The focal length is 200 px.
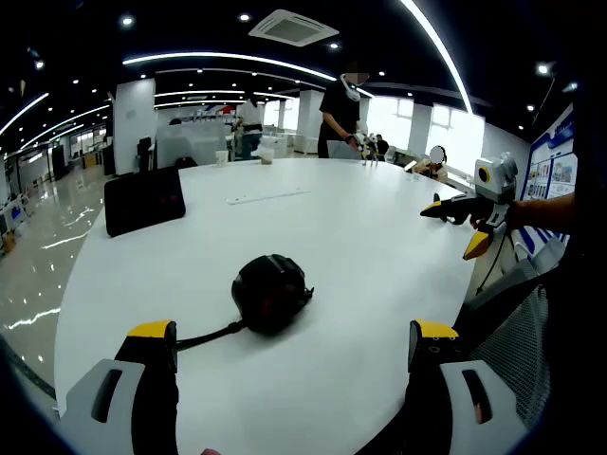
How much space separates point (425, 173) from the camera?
1.758m

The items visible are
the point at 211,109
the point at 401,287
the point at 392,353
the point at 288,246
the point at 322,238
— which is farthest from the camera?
the point at 211,109

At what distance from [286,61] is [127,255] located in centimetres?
505.3

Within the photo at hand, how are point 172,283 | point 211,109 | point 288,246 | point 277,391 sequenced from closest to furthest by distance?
point 277,391 < point 172,283 < point 288,246 < point 211,109

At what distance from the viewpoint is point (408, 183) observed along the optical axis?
3.674 ft

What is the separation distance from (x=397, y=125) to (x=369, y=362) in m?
6.203

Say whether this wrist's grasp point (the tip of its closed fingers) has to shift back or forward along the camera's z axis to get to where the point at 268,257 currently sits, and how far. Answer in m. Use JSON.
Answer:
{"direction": "forward", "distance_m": 0.110}

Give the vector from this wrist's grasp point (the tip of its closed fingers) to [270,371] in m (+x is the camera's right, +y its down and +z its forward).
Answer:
(-0.034, 0.096, 0.066)

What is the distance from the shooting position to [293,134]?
582.5 cm

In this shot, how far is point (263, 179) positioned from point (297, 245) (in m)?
0.473

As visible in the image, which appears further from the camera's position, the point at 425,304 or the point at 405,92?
the point at 405,92

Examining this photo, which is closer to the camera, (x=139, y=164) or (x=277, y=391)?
(x=277, y=391)

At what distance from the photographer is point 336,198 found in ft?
2.222

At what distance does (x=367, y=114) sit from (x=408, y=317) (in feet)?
22.143

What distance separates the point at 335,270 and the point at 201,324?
0.237m

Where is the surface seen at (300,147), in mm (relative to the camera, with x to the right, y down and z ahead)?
(57, -2525, 5643)

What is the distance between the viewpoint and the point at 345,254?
0.394 m

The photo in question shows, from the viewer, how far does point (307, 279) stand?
12.76 inches

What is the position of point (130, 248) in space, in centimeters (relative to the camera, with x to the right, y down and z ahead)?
(-36.9, 3.8, 32.5)

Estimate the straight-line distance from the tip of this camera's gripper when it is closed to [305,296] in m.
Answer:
0.151

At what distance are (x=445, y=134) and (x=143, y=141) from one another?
6976 millimetres

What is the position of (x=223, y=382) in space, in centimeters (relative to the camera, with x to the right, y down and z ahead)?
(-8.1, 16.3, 15.9)

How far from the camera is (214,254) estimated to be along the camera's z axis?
35.3cm

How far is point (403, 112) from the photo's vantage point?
439.9 cm

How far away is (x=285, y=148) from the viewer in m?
5.445

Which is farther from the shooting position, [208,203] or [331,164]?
[331,164]

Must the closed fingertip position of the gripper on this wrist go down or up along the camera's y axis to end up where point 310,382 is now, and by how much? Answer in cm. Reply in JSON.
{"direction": "down", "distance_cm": 10.7}
